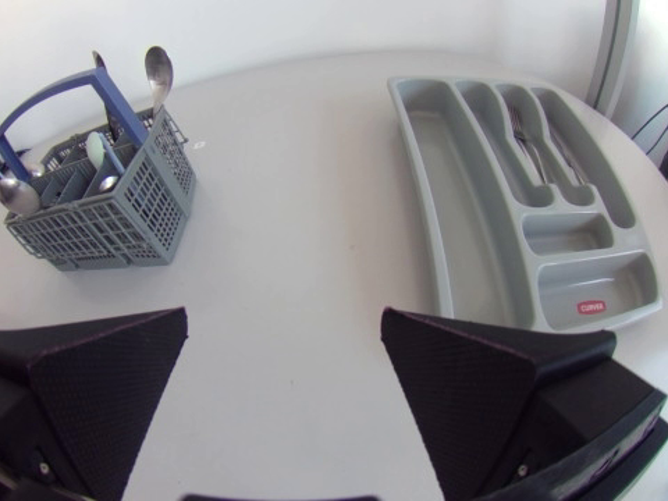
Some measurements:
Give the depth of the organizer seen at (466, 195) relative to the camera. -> 32.8 cm
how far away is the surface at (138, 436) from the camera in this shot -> 6.1 cm
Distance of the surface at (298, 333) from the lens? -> 26.3 cm
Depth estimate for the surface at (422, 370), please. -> 8.0 cm
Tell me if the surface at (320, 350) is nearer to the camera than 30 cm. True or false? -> true
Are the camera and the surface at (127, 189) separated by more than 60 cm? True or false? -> false
